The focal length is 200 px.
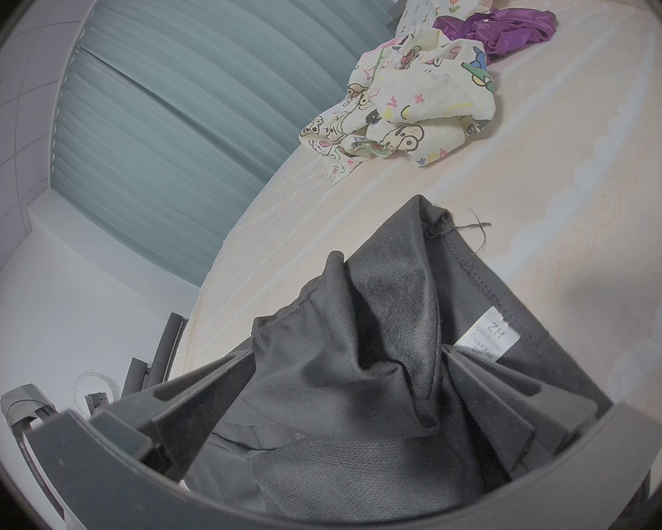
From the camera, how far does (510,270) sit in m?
0.07

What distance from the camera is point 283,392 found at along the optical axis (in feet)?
0.41

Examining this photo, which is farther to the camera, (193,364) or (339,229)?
(193,364)

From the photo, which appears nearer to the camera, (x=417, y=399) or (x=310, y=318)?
(x=417, y=399)

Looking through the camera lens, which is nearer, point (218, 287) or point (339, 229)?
point (339, 229)

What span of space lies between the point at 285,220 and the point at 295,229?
0.266 ft

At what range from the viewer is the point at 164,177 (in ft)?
4.25

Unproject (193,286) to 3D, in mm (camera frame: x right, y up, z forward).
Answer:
(-1698, -284, 2191)

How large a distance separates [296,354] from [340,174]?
0.24 metres

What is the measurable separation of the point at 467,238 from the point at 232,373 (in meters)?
0.14

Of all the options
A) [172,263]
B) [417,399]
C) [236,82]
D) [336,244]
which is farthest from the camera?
[172,263]

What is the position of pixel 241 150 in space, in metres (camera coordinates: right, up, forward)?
(-0.675, 0.839, 1.274)

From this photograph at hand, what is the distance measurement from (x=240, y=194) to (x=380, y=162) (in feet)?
5.28

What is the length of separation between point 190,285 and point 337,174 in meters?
2.60

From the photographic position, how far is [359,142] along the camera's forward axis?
20.8cm

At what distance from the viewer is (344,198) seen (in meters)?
0.24

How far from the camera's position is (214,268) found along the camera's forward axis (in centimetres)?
103.3

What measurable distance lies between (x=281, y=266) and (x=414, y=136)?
0.23 metres

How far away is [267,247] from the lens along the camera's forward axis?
1.259 ft

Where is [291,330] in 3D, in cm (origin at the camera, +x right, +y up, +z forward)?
(-3.4, -5.8, 16.9)

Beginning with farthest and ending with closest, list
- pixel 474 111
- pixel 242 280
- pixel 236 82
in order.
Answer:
1. pixel 236 82
2. pixel 242 280
3. pixel 474 111

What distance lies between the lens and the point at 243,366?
0.270ft

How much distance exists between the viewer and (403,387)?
80mm
